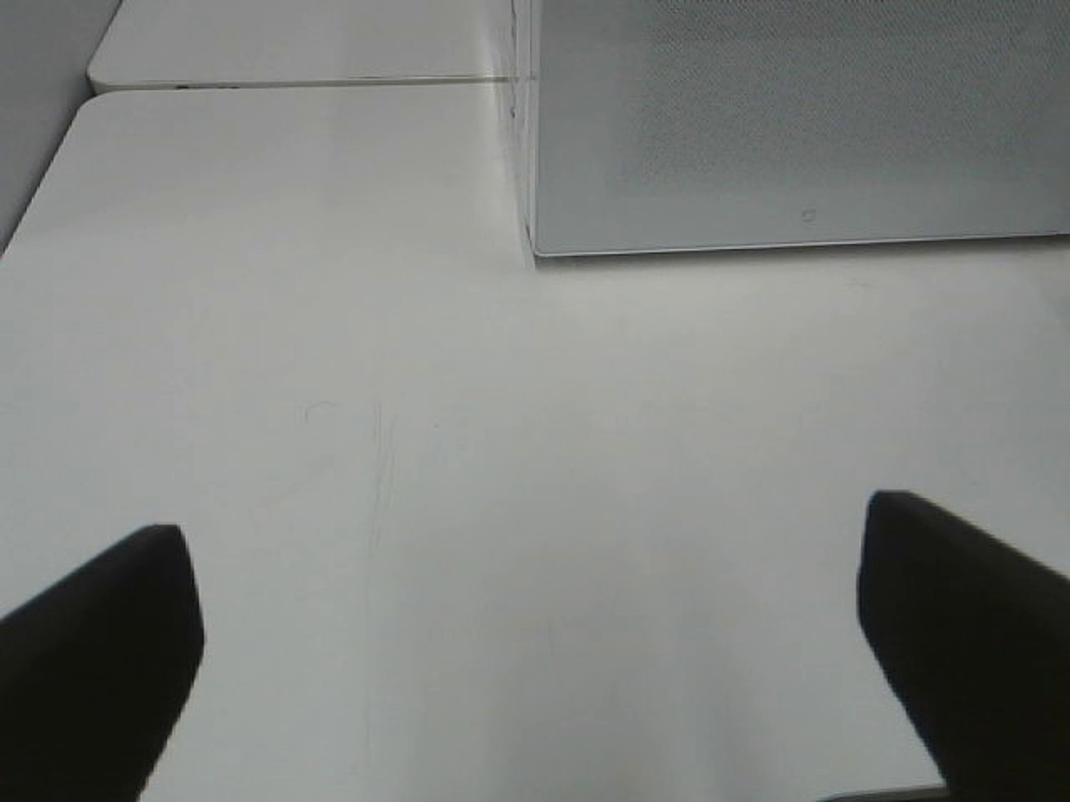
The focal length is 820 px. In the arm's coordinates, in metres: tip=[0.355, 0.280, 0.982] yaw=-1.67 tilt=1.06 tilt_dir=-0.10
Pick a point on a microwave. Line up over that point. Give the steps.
Microwave: pixel (674, 124)
Spot straight below the gripper: below the picture
Error right in the picture ≈ 0.084 m
Error up in the picture ≈ 0.355 m
Picture right, in the arm's axes = (cos(yaw), sin(yaw)) = (cos(-1.67), sin(-1.67)) = (-0.099, -0.995)
Picture up, in the arm's axes = (-sin(yaw), cos(yaw)) = (0.995, -0.099)
Move = error right · picture right + error up · picture up = 0.084 · (-0.099, -0.995) + 0.355 · (0.995, -0.099) = (0.345, -0.119) m
Target = tip + move = (0.355, 0.280) + (0.345, -0.119) = (0.700, 0.161) m
Distance to move = √(0.345² + (-0.119)²) = 0.365 m
Lined up already (within 0.02 m)? 0.365 ≥ 0.02, so no
